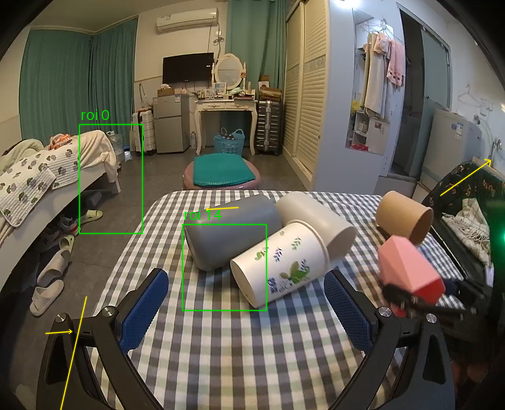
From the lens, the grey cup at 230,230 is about 0.20 meters away.
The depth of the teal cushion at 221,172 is 0.60 meters.
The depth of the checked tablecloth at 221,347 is 0.15 meters.
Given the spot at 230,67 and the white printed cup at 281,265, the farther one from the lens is the spot at 230,67.
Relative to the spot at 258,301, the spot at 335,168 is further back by 1.17 meters.
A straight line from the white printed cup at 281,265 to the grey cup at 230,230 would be 0.06 meters long.
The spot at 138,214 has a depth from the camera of 1.20 meters.
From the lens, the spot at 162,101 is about 2.03 meters away.
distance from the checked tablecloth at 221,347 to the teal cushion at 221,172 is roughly 0.53 meters
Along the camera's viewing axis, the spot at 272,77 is 2.17 meters out.
